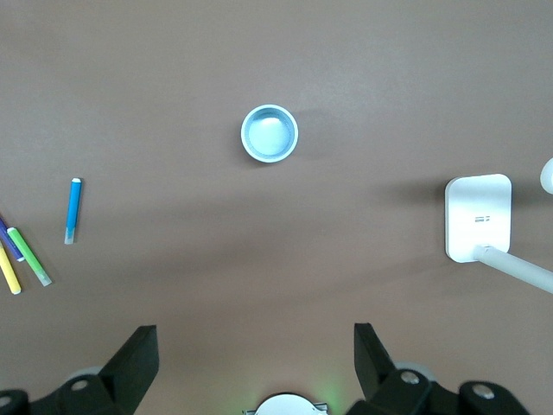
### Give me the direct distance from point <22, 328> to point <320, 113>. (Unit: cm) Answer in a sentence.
Point <22, 328> and point <320, 113> sit about 76.0 cm from each other.

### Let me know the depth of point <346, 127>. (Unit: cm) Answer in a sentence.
Point <346, 127> is at a depth of 61.6 cm.

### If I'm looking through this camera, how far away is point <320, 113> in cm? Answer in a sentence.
The distance between the lens and point <320, 113> is 61.2 cm.

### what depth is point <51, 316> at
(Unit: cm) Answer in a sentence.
In this image, the depth of point <51, 316> is roughly 69.8 cm.

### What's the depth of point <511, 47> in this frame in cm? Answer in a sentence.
Point <511, 47> sits 58.5 cm from the camera.

